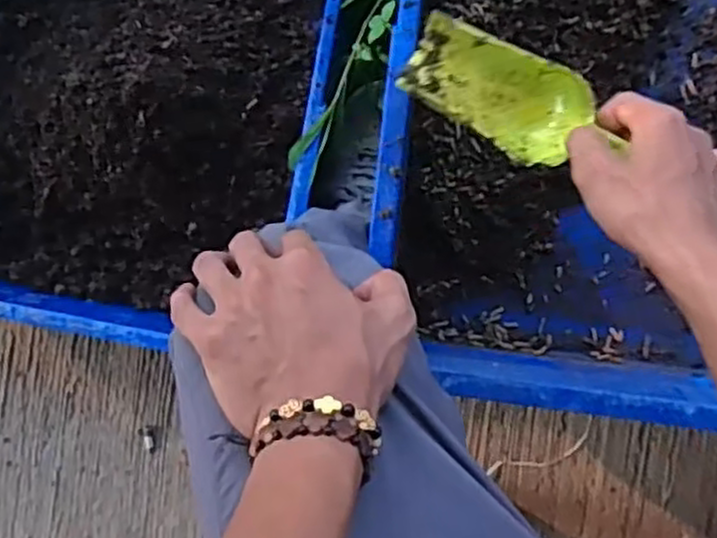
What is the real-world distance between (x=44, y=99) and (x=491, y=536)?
0.662 m

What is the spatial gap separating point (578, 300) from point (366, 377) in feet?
1.268

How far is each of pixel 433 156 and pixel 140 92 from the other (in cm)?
31.0

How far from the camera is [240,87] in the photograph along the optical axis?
2.715 ft

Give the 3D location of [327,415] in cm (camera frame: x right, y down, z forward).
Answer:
(-1.5, 6.6, 35.2)

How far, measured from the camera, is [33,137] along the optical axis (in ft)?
2.692

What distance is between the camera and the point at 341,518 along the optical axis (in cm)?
31.8

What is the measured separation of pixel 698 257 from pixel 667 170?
0.056 m

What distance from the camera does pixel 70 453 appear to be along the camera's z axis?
949 millimetres

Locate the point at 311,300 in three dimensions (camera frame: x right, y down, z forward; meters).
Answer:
(-0.025, 0.015, 0.389)

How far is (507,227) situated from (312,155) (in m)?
0.217

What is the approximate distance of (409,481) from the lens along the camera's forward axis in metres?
0.400

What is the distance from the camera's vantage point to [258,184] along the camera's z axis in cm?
86.0

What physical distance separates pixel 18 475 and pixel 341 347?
0.745m

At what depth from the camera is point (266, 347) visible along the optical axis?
1.258 feet

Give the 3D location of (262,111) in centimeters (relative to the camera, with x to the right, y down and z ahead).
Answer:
(-11.0, -17.9, 83.8)

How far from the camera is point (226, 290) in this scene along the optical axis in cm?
40.5

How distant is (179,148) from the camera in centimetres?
80.1
